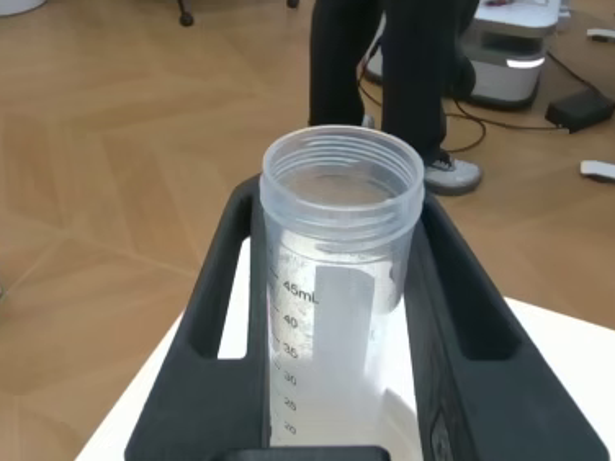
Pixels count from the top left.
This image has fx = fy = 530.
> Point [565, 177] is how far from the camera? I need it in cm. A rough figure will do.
149 cm
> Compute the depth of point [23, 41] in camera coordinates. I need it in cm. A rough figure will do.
205 cm
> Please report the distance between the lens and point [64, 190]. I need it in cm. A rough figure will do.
142 cm
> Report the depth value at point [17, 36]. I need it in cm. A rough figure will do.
208 cm
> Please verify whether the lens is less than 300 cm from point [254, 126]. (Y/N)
Y
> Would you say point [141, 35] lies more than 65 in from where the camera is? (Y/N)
Y
